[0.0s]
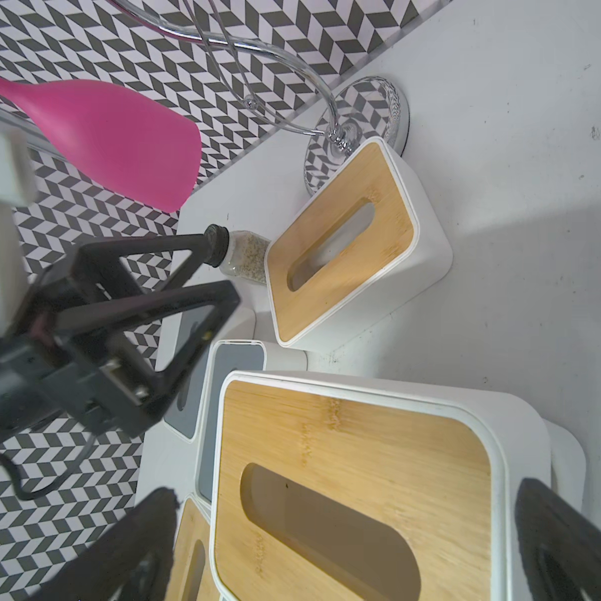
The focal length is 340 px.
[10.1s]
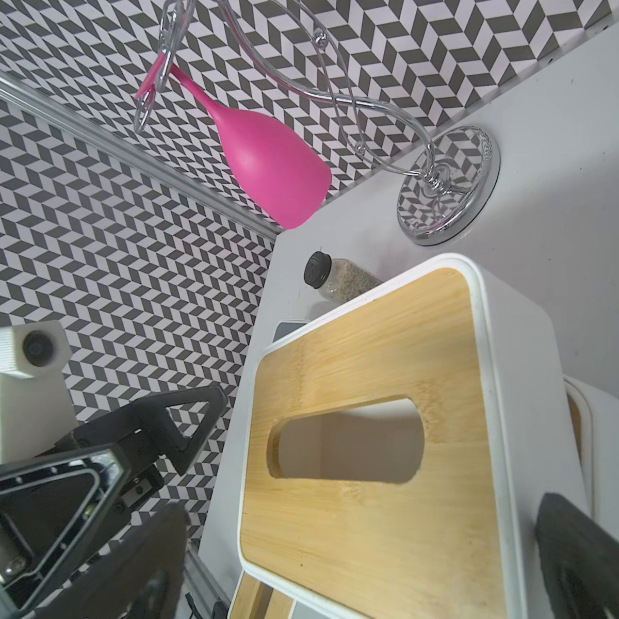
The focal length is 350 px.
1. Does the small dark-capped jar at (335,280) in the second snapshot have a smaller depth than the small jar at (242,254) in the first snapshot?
No.
